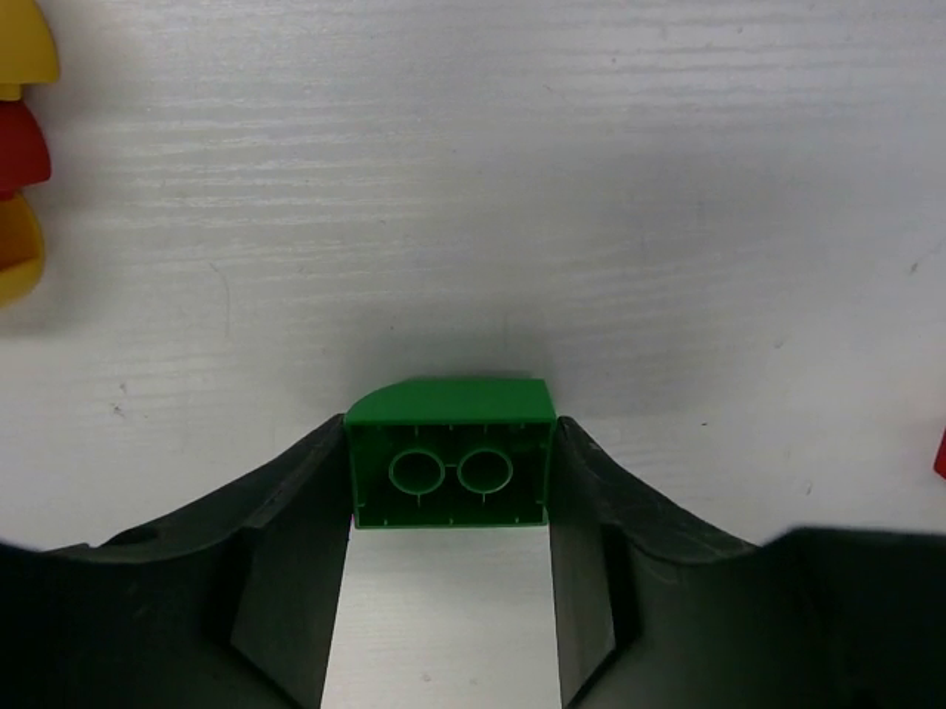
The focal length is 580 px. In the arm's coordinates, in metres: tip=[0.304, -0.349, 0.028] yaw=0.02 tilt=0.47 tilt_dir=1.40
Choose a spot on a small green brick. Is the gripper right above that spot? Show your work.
Small green brick: pixel (448, 451)
Spot straight below the gripper: (445, 429)
Error right in the image ≈ 0.000 m
Error up in the image ≈ 0.004 m
Image right, in the arm's axes = (cos(yaw), sin(yaw)) = (cos(0.02), sin(0.02)) = (1.000, 0.020)
Image up, in the arm's axes = (-sin(yaw), cos(yaw)) = (-0.020, 1.000)
Move = error right · image right + error up · image up = 0.000 · (1.000, 0.020) + 0.004 · (-0.020, 1.000) = (0.000, 0.004) m
Target = tip + move = (0.304, -0.349) + (0.000, 0.004) = (0.304, -0.345) m
Distance to move = √(0.000² + 0.004²) = 0.004 m
Lined up (within 0.02 m)? 0.004 < 0.02, so yes
